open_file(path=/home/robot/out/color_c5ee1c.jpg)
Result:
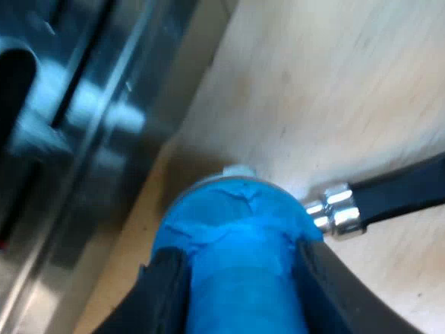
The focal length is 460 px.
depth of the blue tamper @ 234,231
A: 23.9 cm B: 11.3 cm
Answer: B
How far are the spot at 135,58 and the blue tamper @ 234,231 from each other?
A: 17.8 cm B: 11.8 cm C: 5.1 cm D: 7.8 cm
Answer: D
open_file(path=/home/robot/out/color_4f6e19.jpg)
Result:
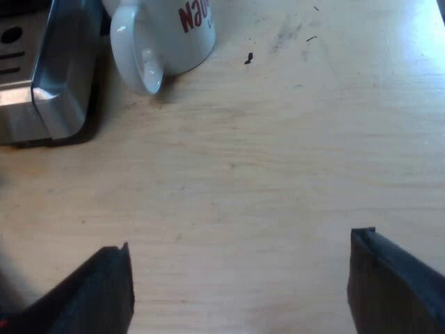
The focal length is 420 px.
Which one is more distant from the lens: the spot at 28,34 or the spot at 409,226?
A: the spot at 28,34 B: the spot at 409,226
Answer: A
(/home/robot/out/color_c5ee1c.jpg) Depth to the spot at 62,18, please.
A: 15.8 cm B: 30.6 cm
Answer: A
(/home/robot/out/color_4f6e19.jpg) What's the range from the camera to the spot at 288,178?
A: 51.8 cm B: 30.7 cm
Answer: B
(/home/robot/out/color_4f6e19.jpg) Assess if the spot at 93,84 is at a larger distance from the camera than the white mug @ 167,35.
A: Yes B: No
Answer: A
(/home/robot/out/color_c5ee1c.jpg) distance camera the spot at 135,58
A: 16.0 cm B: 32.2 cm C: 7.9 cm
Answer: A
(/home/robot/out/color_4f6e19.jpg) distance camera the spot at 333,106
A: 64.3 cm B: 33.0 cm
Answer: B
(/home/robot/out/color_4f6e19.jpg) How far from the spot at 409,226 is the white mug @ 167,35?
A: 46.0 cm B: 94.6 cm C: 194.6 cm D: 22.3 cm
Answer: D
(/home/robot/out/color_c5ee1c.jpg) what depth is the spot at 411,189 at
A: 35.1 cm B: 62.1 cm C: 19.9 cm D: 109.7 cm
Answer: C
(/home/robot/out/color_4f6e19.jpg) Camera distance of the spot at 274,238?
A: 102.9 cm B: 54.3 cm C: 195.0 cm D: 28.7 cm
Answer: D
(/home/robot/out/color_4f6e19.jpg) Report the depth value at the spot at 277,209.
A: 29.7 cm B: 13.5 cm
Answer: A
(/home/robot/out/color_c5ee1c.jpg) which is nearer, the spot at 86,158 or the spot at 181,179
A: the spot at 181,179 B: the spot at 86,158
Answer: B
